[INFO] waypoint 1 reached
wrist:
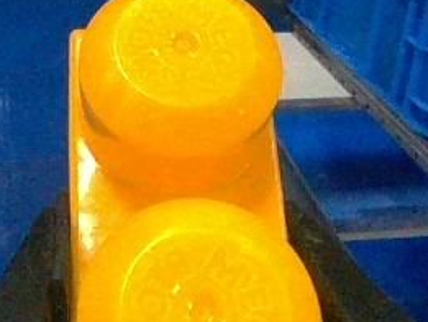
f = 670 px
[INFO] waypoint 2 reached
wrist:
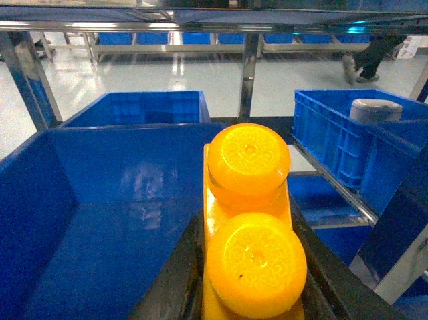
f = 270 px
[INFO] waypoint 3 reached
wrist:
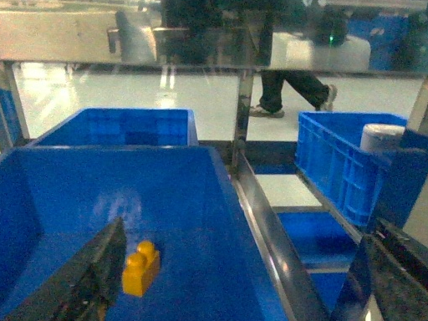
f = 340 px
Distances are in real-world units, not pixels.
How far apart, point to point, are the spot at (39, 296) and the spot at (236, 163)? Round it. 38 in
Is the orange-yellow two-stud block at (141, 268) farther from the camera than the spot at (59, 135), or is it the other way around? The spot at (59, 135)
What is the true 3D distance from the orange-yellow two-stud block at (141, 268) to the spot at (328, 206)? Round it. 22 in
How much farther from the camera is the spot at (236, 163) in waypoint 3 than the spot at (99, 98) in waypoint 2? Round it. 8 in
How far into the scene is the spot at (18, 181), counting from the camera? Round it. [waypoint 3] 22 in
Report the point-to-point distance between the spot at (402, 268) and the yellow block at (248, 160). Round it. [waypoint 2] 9 in
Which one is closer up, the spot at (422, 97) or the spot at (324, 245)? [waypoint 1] The spot at (324, 245)
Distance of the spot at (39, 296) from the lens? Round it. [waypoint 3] 3 in
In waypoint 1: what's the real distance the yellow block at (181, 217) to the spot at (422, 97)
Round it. 26 in
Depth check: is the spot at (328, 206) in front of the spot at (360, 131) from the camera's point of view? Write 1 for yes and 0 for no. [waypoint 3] 1
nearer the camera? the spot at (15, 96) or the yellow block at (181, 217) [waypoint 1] The yellow block at (181, 217)
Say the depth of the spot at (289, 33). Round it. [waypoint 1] 41 in
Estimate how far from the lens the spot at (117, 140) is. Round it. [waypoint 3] 40 in
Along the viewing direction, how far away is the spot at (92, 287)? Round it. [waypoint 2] 16 in
